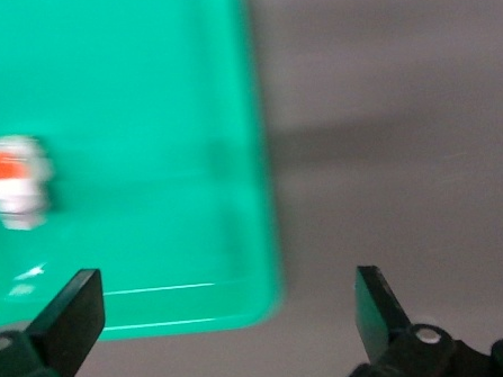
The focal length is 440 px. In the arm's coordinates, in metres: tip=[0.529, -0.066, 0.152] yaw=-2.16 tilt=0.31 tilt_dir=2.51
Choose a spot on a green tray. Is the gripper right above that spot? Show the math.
Green tray: pixel (71, 14)
Spot straight below the gripper: (244, 151)
Gap right in the picture: about -0.108 m
Gap up in the picture: about 0.086 m
Picture right, in the arm's axes = (cos(yaw), sin(yaw)) = (cos(-2.16), sin(-2.16)) = (-0.556, -0.831)
Picture up, in the arm's axes = (-sin(yaw), cos(yaw)) = (0.831, -0.556)
Move = gap right * picture right + gap up * picture up = -0.108 * (-0.556, -0.831) + 0.086 * (0.831, -0.556) = (0.132, 0.042) m
Target = tip + move = (0.529, -0.066) + (0.132, 0.042) = (0.661, -0.024) m
Distance to move = sqrt(0.132^2 + 0.042^2) = 0.139 m
Lined up (within 0.02 m)? 0.139 >= 0.02, so no
